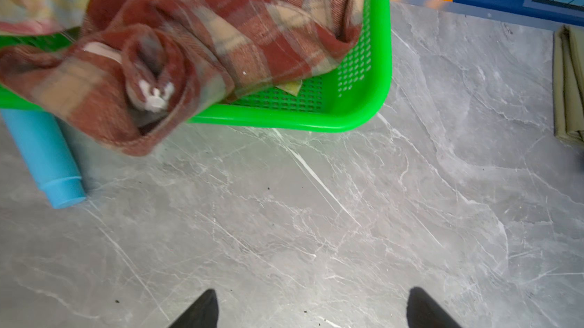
> From the camera's view, which side of the gripper, left or right, is the same side the red-brown plaid skirt at column 206, row 36 is on?
left
> Is the gripper's right side, from the camera's view, the side facing the red-brown plaid skirt at column 206, row 36?
no
